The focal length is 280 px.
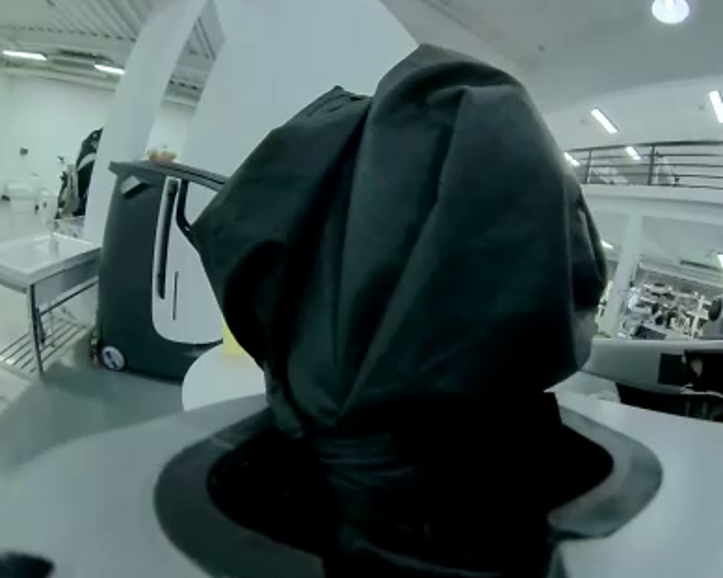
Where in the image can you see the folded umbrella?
[394, 262]

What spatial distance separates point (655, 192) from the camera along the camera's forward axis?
2.612m

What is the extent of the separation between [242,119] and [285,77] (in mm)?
561

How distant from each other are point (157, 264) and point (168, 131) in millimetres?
4177

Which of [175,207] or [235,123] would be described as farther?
[235,123]

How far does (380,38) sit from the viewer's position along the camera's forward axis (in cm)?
219.5

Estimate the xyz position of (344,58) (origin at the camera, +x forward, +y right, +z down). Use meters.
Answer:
(2.202, -0.247, -2.211)

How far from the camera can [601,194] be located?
352.7cm

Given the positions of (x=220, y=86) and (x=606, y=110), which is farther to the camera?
(x=606, y=110)

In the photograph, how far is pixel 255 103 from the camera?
2.191m

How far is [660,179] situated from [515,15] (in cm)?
417.3

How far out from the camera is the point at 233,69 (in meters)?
2.051

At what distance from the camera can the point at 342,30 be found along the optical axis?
2.104m

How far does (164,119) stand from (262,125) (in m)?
3.000

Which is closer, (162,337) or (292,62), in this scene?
(162,337)

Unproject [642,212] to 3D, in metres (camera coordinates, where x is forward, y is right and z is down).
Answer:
(2.871, 4.239, -1.049)

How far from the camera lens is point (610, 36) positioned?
8.185 feet

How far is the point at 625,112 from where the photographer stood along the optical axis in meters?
3.564
